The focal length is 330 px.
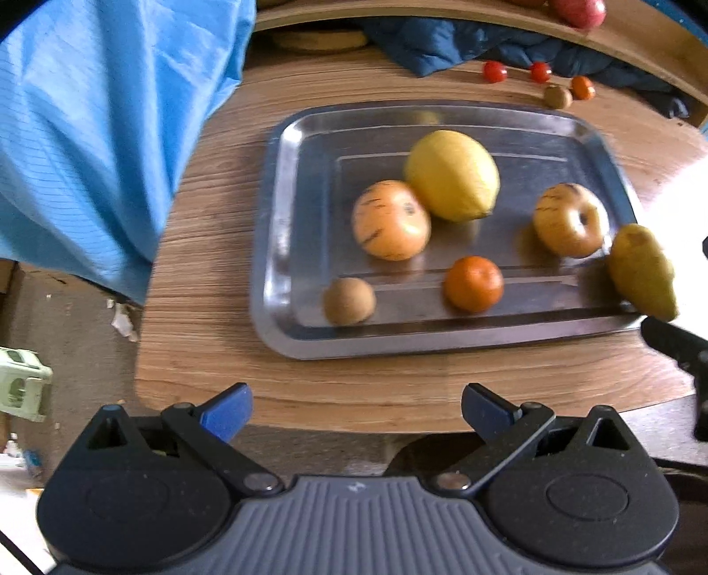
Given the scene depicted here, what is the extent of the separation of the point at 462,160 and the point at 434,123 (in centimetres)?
9.6

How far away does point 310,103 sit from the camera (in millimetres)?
268

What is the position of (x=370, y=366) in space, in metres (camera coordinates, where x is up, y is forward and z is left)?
(-0.036, 0.194, -0.008)

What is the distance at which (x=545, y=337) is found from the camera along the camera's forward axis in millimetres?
176

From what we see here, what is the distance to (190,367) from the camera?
20.3cm

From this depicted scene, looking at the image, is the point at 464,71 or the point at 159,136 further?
the point at 464,71

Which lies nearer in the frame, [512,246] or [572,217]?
[572,217]

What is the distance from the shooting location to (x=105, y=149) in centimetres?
19.0

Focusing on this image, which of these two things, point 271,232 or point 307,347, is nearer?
point 307,347

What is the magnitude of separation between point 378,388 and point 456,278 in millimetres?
79

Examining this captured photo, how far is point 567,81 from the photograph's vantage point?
0.261 meters

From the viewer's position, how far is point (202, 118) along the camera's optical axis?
9.62 inches

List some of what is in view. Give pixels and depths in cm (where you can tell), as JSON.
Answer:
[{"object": "steel tray", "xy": [310, 133], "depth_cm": 24.9}, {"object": "lemon", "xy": [452, 175], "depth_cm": 17.5}, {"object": "green pear", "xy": [642, 271]}, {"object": "brown kiwi", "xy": [348, 300], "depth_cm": 18.5}]

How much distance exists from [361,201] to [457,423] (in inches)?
5.61

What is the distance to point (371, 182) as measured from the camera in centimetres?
23.2

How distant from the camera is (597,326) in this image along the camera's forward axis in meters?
0.174

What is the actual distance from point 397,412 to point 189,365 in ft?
0.465

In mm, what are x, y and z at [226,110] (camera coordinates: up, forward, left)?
(206, 281, 137)
